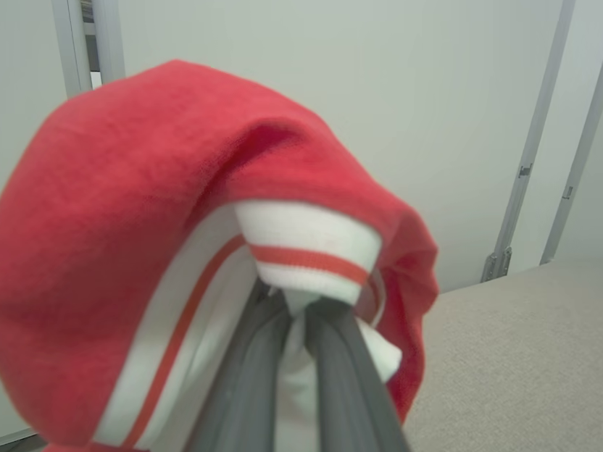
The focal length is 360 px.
(1) Along the viewing direction, how far away is point 553,60? Reply in plain English.
Solution: It's roughly 877 millimetres from the lens.
(2) Is point 559,337 farther from the camera than point 1,11? (yes/no)
Solution: Yes
(3) Which sits further from the lens, point 501,389 or point 464,281? Reply in plain English.
Solution: My answer is point 464,281.
(4) In three-dimensional space, how far apart are point 559,337 and point 501,389? Reply in plain English.
Solution: About 167 millimetres.
(5) what depth is point 514,266 at
Reply in plain English.
Solution: I'd say 1106 millimetres.
(6) Please report the distance between the lens and point 588,191. Reply in plain English.
Solution: Roughly 862 millimetres from the viewpoint.
